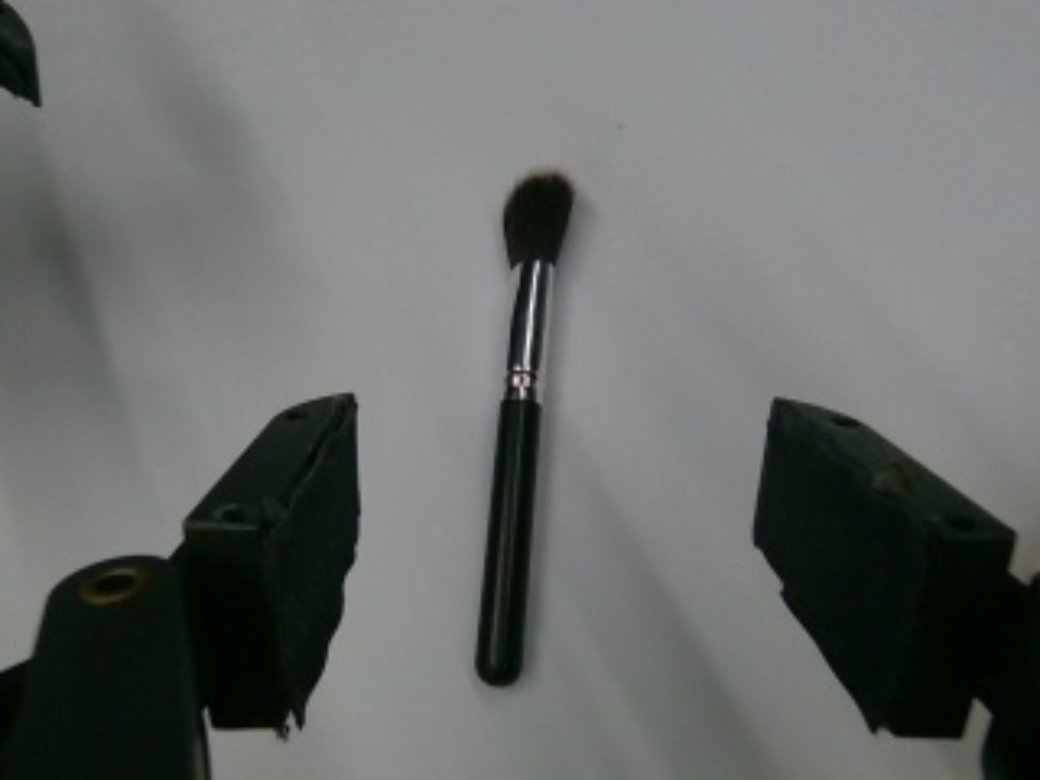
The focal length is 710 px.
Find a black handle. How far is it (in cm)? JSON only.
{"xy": [518, 437], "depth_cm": 19.5}
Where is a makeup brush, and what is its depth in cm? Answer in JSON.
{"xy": [541, 199], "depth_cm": 22.0}
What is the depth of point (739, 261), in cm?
22.4
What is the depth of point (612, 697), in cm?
17.6
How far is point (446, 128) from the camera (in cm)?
25.7
